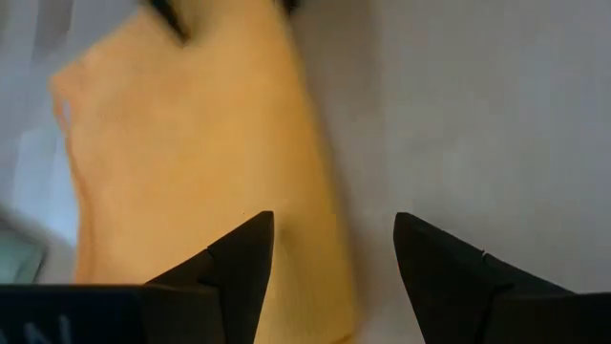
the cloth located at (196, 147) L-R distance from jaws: left 0.068 metres
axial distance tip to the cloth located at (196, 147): 0.059 metres
